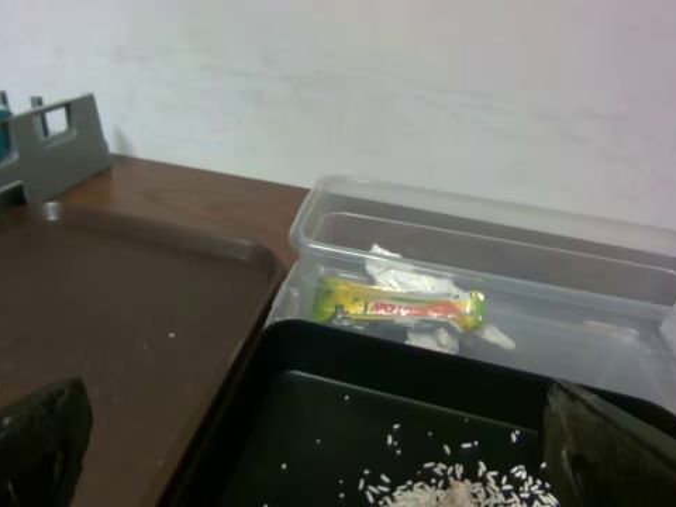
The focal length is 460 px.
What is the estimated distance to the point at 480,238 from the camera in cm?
40.9

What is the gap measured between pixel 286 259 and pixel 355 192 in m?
0.103

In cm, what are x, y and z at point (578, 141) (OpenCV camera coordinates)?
(28.0, -13.1, 55.0)

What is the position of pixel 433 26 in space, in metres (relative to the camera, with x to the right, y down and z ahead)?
(0.106, -0.255, 0.516)

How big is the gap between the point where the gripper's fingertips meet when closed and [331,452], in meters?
0.202

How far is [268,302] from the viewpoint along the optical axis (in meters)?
0.392

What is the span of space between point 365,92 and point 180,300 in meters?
0.339

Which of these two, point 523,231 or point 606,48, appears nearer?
point 523,231

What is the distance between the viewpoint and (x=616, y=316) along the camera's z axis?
0.312 m

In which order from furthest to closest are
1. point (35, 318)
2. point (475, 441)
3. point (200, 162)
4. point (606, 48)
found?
point (200, 162)
point (606, 48)
point (35, 318)
point (475, 441)

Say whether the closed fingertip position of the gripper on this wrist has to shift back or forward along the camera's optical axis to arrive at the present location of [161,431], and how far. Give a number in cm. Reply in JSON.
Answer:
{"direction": "forward", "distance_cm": 17.6}

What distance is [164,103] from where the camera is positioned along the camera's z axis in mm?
603

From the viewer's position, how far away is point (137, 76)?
59.1cm

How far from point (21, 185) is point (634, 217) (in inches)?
27.95

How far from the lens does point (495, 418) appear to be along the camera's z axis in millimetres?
317

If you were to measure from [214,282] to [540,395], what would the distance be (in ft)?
0.895

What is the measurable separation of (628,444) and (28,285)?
0.426 metres

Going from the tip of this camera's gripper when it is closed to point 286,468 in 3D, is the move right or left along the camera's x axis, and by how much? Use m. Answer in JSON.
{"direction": "left", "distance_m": 0.024}

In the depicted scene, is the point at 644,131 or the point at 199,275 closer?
the point at 199,275

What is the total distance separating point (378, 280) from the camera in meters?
0.332

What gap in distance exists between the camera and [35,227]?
17.47 inches

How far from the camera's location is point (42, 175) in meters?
0.491

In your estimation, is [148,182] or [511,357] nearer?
[511,357]

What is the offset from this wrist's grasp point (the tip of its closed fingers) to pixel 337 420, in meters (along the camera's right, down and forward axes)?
(0.006, 0.074, 0.203)

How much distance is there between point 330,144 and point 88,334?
375 mm

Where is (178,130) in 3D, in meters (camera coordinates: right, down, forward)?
(-0.221, -0.170, 0.616)

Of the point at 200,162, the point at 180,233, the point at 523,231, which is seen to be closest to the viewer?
the point at 523,231
